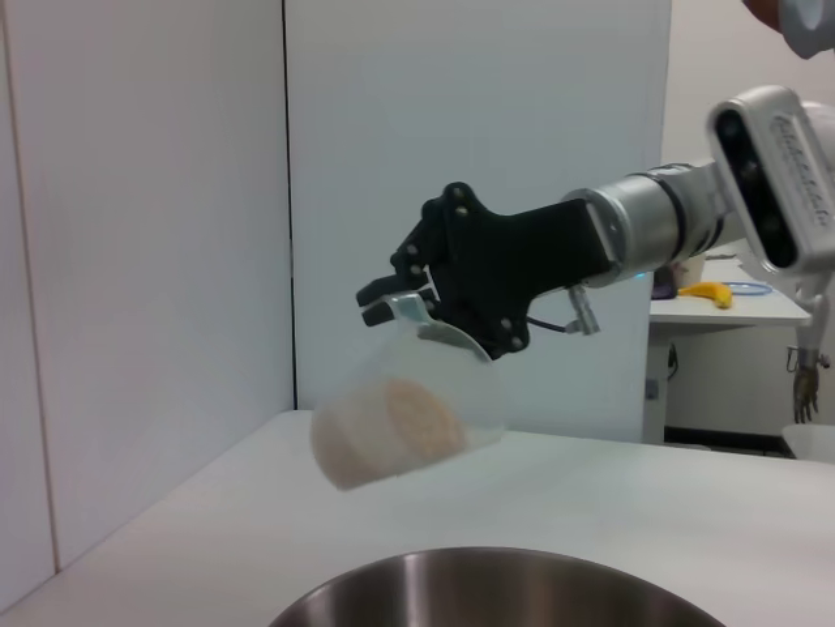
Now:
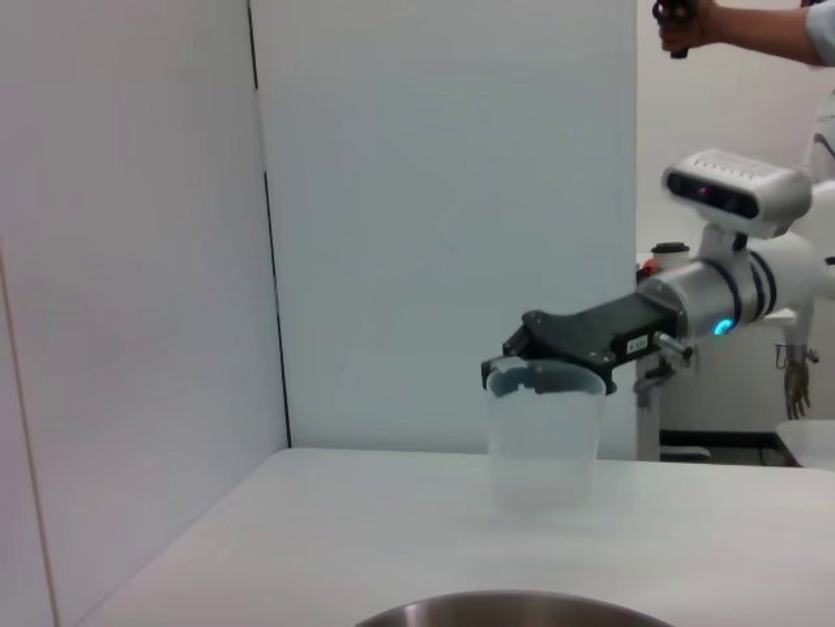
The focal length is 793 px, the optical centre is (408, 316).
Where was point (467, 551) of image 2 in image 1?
[464, 518]
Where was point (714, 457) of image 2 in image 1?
hidden
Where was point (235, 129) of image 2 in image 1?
[260, 86]
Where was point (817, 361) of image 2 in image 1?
[828, 366]
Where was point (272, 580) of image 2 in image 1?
[269, 532]
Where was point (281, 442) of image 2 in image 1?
[287, 404]
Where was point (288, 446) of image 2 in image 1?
[294, 408]
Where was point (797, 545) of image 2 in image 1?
[795, 534]
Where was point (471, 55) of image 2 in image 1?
[502, 25]
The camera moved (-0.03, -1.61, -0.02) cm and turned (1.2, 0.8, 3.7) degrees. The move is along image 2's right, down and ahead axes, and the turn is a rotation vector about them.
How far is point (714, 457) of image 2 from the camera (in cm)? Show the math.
In image 1: hidden, so can't triangulate
Estimated depth ≈ 260.0 cm
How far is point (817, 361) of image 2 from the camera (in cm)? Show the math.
In image 1: (828, 366)
Lens distortion: small
Without the rotation = (828, 366) rotated by (-1.2, -0.8, -3.7) degrees = (817, 356)
Parallax in y = 356 - 361 = -5 px, too small to triangulate
Estimated depth ≈ 234.3 cm
